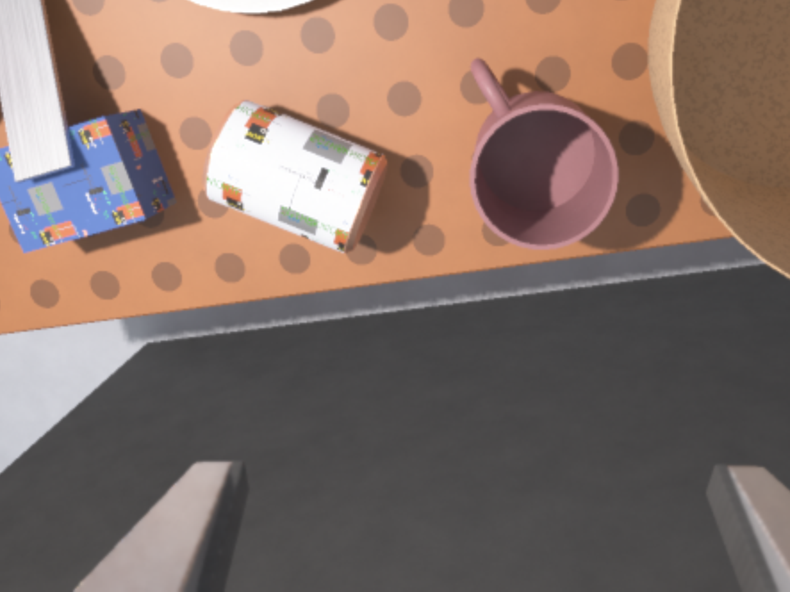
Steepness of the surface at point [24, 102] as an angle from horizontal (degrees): 22
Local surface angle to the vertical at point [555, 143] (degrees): 90
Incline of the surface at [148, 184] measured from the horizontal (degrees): 90
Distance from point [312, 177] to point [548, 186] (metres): 0.172
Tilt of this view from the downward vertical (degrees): 21
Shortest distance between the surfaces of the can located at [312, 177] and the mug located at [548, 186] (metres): 0.060
